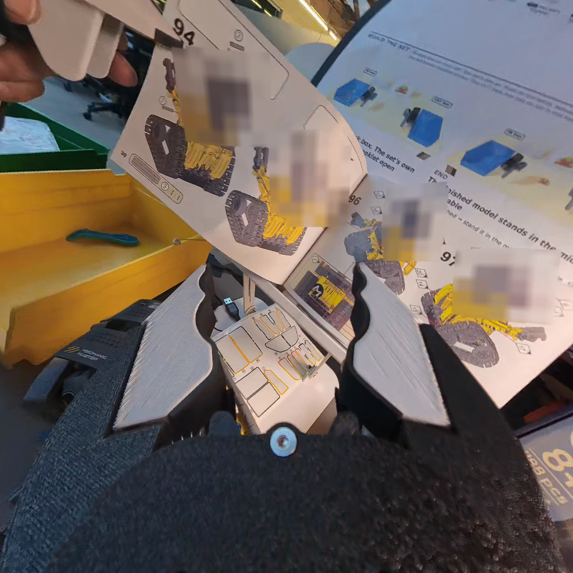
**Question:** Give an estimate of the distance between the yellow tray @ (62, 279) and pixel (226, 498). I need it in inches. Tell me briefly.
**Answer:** Around 16.5 inches.

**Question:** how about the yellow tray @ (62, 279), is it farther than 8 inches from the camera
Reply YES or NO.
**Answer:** YES

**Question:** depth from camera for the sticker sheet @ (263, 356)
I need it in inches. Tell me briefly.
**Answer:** The camera is 13.7 inches from the sticker sheet @ (263, 356).

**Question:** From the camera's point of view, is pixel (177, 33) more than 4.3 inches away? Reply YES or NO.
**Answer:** YES

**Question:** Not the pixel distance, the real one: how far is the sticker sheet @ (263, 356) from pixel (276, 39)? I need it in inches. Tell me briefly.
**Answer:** ~201.8 inches

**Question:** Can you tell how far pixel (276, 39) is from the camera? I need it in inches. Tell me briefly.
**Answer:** That's 145.1 inches.

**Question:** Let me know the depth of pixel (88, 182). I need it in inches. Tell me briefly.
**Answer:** It's 15.0 inches away.

